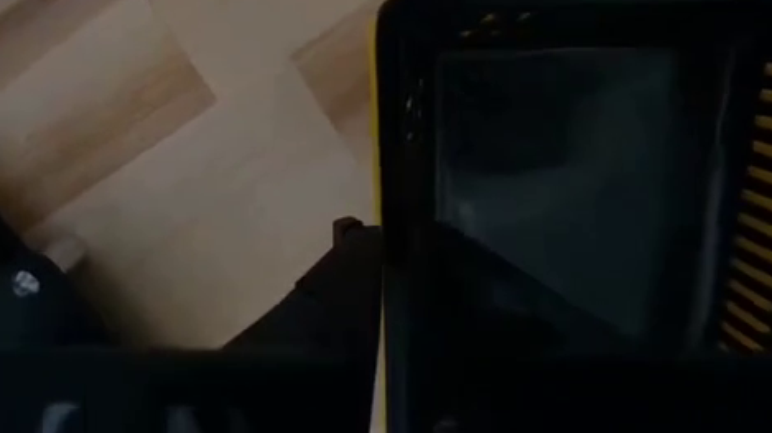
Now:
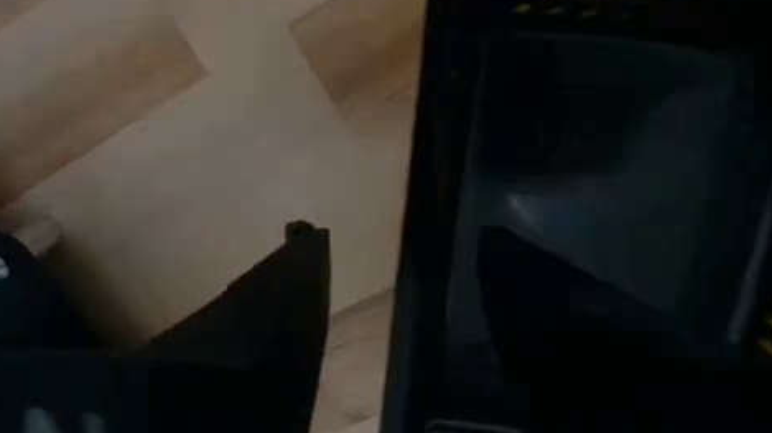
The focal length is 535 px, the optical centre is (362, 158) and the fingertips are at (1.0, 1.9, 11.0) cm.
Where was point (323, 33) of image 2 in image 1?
[321, 61]
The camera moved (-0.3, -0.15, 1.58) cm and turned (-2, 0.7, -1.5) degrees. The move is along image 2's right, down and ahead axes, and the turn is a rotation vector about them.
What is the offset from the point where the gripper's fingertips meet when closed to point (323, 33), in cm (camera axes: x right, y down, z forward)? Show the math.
Match in image 1: (321, 61)
Lens distortion: small
Without the rotation = (321, 61) rotated by (2, -0.7, 1.5) degrees = (317, 40)
Disparity in y = 40 − 33 = 7 px, too small to triangulate
Estimated depth ≈ 16.0 cm
Right of the camera = (x − centre x) × depth / focal length = (323 − 362) × 16.0 / 535 = -1.2 cm
Down from the camera = (y − centre y) × depth / focal length = (33 − 158) × 16.0 / 535 = -3.7 cm
Offset = (right, down, depth) − fingertips = (-1.2, -3.7, 16.0) − (1.0, 1.9, 11.0) = (-2.2, -5.6, 5.0) cm
Would closing now pinch that exact spot? no
